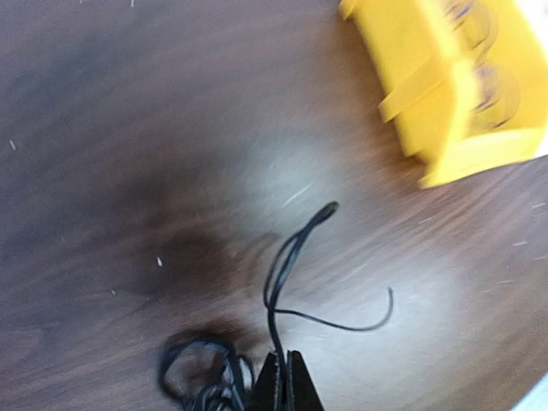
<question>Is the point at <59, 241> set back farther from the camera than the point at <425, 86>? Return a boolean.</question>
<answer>True</answer>
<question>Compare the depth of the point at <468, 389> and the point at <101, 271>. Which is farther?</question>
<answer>The point at <468, 389>.</answer>
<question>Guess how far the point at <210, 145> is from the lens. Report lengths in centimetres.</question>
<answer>Approx. 16.8 centimetres.</answer>
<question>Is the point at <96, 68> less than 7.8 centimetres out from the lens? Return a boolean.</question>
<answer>False</answer>
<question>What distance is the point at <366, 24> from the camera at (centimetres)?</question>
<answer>Approx. 17.3 centimetres.</answer>
